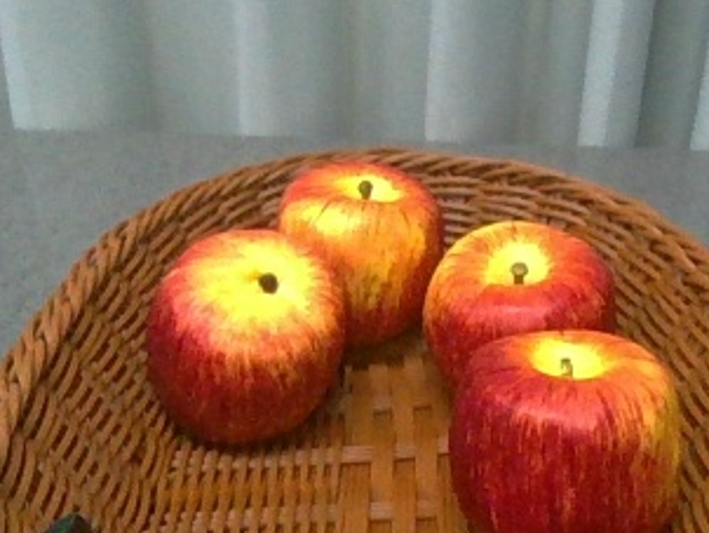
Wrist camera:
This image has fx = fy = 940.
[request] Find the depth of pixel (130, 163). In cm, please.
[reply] The camera is 62.7 centimetres from pixel (130, 163).
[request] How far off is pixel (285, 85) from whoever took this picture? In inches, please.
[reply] Estimated at 26.4 inches.
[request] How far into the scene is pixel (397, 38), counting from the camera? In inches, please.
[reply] That's 26.5 inches.
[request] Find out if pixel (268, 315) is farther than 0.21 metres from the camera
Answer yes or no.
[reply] yes
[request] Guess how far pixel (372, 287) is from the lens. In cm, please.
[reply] 35.5 centimetres or so.
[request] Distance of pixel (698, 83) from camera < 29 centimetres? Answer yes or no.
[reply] no
